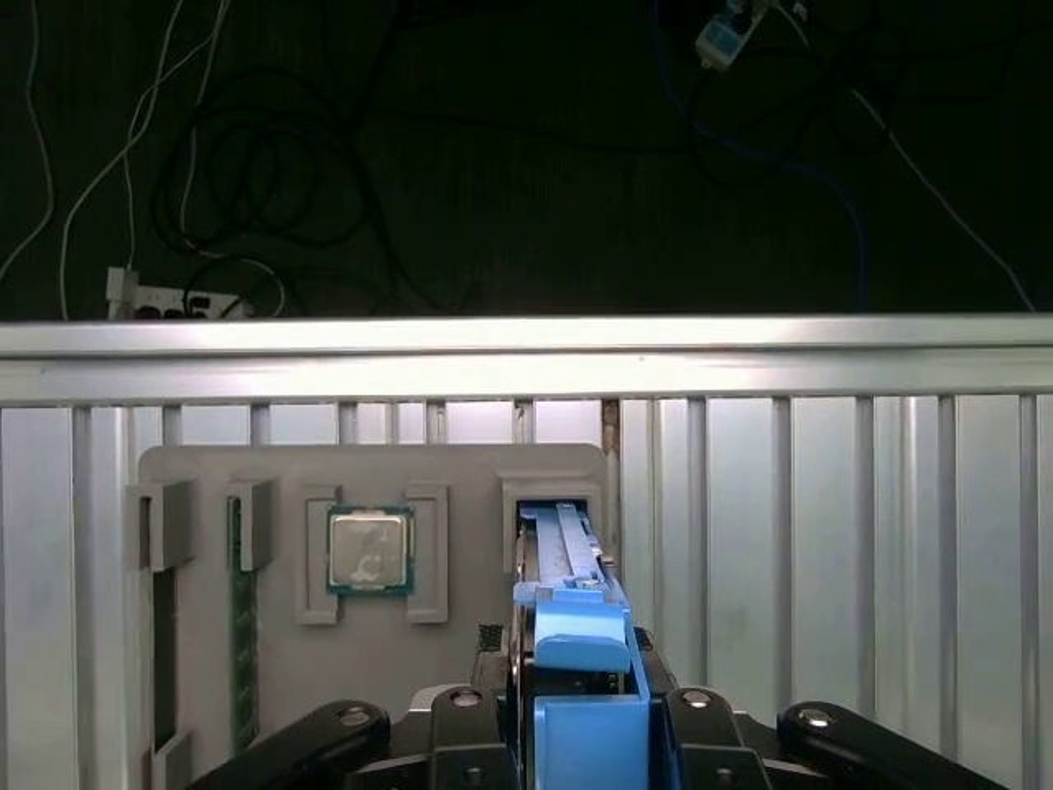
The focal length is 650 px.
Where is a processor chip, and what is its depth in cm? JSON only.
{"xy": [371, 539], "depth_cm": 27.6}
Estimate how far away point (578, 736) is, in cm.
11.0
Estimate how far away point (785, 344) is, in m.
0.300
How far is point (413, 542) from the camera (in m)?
0.279
